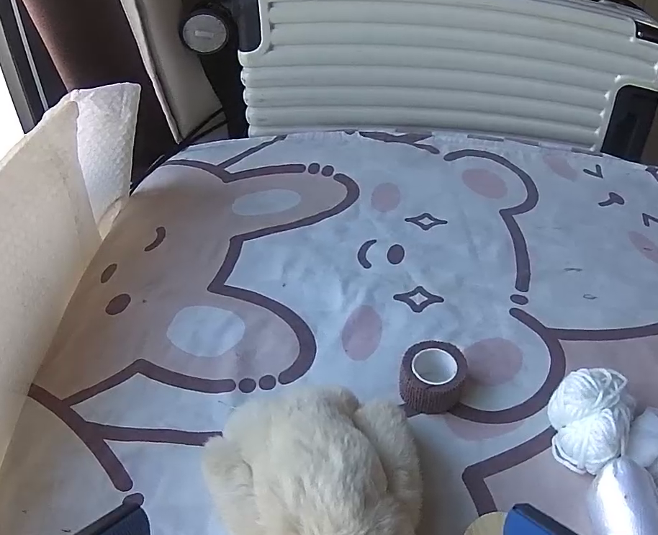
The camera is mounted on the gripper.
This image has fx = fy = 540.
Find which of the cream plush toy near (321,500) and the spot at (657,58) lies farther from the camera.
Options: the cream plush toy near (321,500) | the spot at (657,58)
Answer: the spot at (657,58)
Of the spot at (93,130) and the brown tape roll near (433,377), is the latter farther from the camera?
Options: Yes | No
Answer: No
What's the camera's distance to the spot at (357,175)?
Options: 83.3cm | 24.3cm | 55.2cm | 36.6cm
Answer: 55.2cm
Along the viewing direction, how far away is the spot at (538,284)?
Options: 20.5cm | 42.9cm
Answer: 42.9cm
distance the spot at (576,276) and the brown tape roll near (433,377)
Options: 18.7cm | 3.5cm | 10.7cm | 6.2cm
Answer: 18.7cm
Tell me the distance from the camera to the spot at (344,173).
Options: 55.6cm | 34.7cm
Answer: 55.6cm
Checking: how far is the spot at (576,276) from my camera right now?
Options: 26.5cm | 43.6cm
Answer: 43.6cm
